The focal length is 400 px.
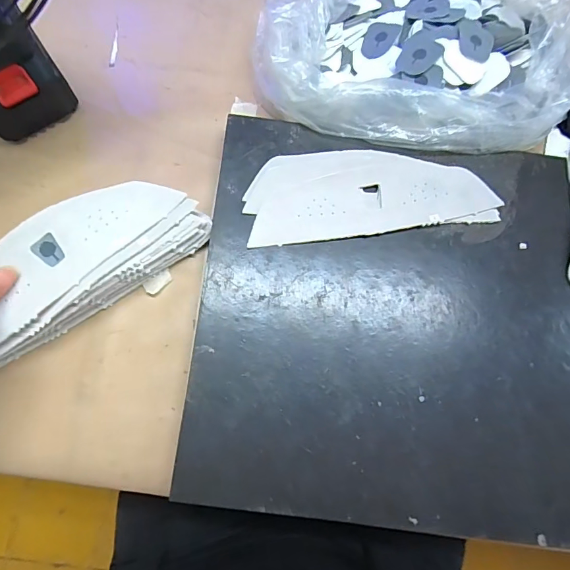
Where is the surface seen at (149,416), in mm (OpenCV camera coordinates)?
(-103, 100, 302)

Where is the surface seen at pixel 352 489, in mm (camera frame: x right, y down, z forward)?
(46, 142, 281)

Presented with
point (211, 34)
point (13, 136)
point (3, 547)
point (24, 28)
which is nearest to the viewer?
point (24, 28)

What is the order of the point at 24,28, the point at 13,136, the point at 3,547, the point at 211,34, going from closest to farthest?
the point at 24,28 < the point at 13,136 < the point at 211,34 < the point at 3,547

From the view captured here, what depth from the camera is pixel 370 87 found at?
1.038ft

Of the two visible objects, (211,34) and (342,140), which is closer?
(342,140)

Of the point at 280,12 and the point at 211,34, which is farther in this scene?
the point at 211,34

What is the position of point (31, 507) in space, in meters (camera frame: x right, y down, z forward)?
(-0.587, 0.514, 0.913)

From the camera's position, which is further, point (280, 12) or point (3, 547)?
point (3, 547)

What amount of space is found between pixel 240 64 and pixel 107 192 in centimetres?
18.6

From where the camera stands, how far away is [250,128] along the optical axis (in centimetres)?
33.8

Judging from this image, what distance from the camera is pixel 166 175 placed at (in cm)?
34.6

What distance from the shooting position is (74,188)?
1.118ft

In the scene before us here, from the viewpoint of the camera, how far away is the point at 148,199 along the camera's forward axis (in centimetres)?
30.7

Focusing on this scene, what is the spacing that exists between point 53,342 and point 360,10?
0.415 meters

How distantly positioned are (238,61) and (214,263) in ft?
0.693

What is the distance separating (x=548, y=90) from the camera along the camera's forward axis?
1.095 ft

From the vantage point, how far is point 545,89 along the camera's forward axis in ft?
1.083

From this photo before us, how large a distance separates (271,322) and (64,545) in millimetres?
953

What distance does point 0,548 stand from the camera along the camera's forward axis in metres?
0.889

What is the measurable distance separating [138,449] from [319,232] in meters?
0.215

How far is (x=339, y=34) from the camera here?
1.228ft

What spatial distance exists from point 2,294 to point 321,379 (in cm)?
23.1
